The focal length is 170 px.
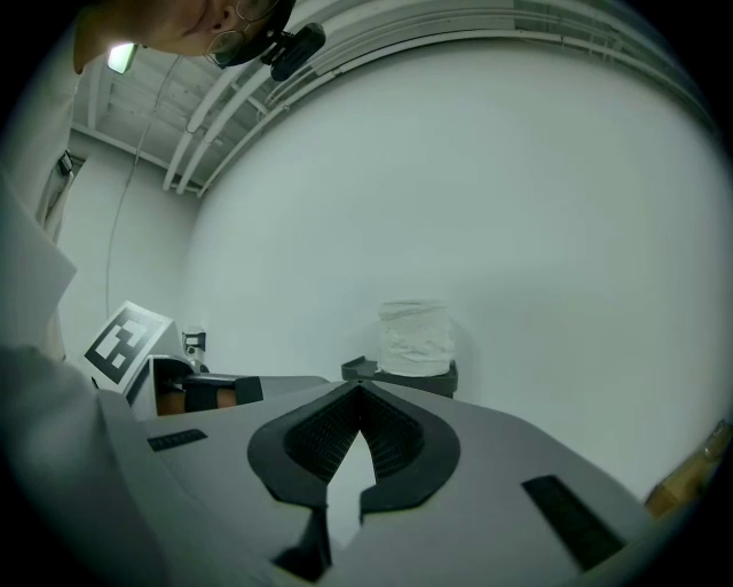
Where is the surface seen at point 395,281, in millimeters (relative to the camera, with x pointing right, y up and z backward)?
(58, 21, -321)

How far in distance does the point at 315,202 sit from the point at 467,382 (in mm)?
558

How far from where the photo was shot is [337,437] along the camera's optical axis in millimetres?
77

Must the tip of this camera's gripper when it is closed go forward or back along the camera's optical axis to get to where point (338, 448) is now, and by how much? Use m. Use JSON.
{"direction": "back", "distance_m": 0.029}

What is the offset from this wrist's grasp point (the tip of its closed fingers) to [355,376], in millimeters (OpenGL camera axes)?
(-7, -68, -129)

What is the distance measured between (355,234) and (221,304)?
0.695m

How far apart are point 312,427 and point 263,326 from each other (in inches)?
19.58

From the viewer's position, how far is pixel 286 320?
1.409 feet

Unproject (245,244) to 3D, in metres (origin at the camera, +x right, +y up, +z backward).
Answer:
(-0.484, 0.195, -0.609)

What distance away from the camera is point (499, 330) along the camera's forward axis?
231mm

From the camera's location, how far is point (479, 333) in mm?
246

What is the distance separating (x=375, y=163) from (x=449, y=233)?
283 millimetres

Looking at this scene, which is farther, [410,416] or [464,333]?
[464,333]

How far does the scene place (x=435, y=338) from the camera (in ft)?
0.670

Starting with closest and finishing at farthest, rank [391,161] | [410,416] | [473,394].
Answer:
[410,416]
[473,394]
[391,161]

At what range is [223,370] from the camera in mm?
571

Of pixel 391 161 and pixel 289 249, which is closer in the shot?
pixel 391 161

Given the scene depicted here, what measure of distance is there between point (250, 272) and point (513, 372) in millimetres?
758

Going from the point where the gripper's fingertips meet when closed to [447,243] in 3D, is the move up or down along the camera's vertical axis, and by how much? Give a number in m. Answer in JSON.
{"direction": "up", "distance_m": 0.142}

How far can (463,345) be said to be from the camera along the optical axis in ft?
0.833

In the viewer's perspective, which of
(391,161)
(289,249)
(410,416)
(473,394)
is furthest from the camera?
(289,249)

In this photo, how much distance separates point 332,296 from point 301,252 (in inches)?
6.52

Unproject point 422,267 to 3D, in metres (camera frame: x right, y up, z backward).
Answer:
(0.103, 0.046, -0.303)

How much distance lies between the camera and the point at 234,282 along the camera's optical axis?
23.80 inches

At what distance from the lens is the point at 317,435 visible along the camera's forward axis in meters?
0.064

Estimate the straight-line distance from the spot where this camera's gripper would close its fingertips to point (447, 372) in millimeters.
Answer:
164

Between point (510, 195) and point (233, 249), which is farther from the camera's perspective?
point (233, 249)
